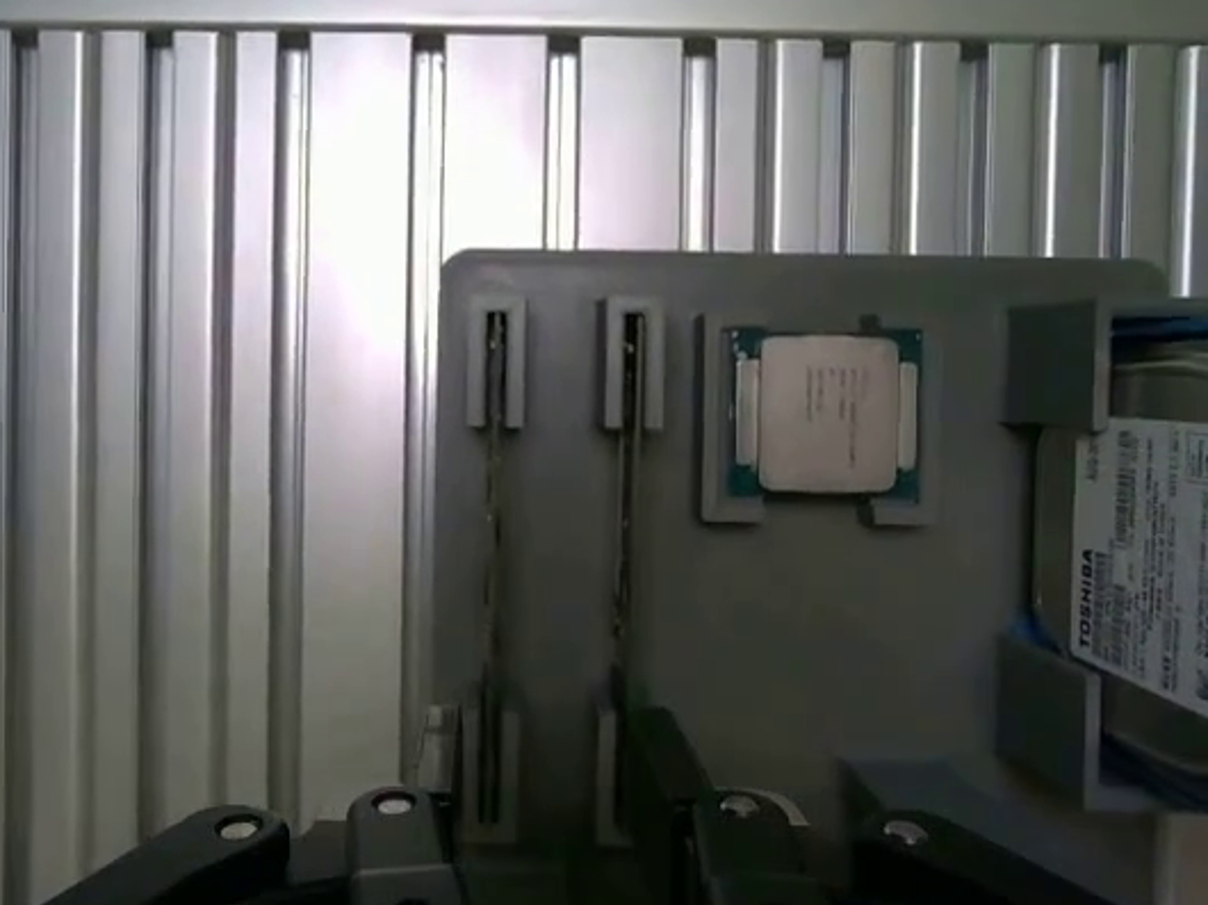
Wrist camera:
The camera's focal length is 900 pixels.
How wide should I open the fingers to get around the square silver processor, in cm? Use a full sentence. The square silver processor is roughly 4.8 centimetres across.
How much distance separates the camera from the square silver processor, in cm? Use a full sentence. In this image, the depth of the square silver processor is roughly 24.0 centimetres.
